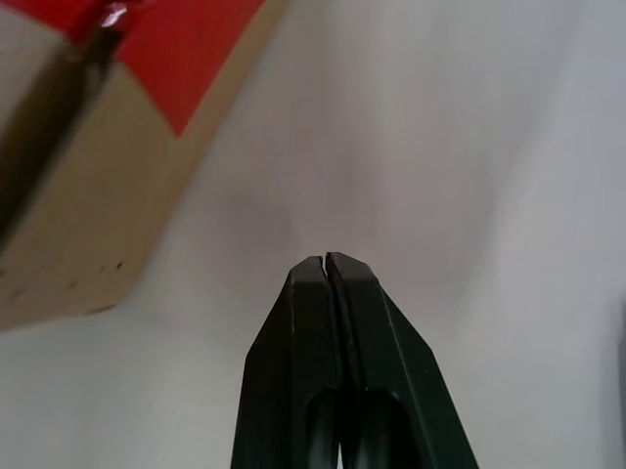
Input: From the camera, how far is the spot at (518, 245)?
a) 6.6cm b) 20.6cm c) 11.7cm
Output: c
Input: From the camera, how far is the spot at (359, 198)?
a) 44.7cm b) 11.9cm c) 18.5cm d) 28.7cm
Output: b
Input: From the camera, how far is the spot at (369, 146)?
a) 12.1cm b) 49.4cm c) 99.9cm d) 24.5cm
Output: a
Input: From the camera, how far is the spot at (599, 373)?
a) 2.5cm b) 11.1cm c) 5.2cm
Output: b
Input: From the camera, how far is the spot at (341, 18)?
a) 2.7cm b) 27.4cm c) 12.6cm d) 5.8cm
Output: c
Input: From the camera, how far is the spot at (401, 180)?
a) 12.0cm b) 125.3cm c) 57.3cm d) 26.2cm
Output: a
